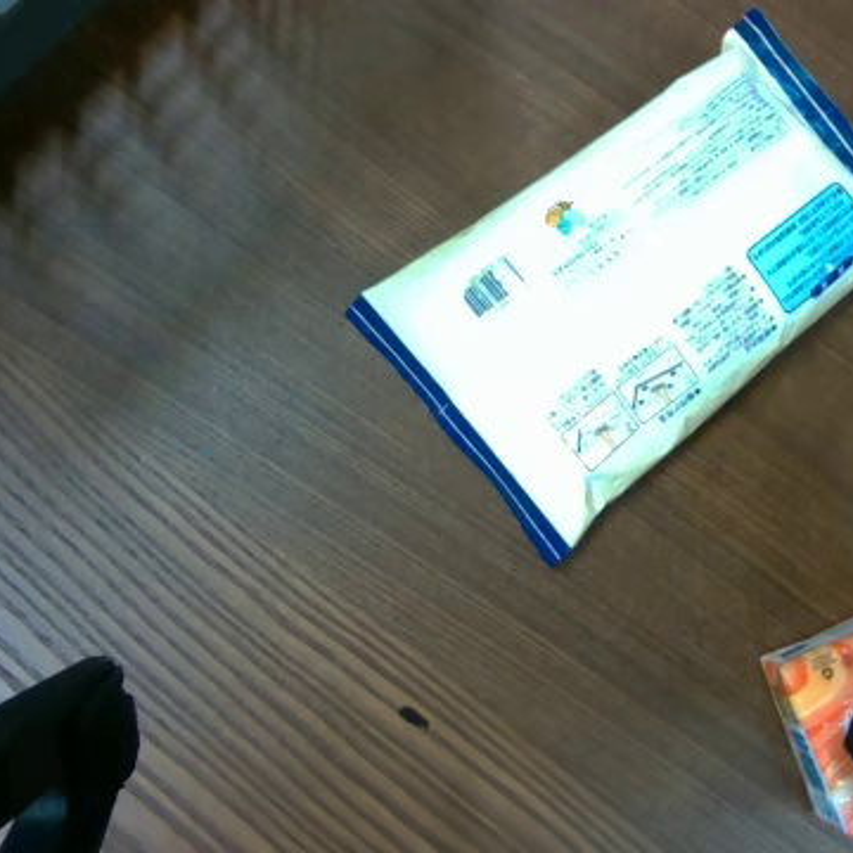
The longest side of the packet near 581,323 is approximately 23.1 centimetres.
The width across the packet near 581,323 works out to 12.2 centimetres.
